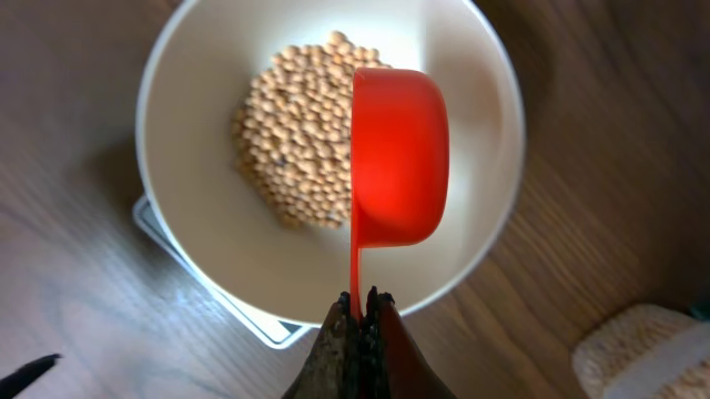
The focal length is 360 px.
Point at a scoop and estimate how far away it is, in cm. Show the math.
Location: (401, 125)
Endpoints: (352, 193), (446, 193)
Apparent size = 446 - 352 = 94 px
Physical size ≈ 2.6 cm
Depth = focal length × physical size / apparent size = 360 × 2.6 / 94 = 10.0 cm
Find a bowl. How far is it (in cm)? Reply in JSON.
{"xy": [277, 266], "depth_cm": 19.8}
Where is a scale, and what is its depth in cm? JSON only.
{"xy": [277, 333], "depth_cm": 26.9}
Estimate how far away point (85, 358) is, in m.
0.30
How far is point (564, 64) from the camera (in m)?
0.24
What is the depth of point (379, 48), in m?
0.20
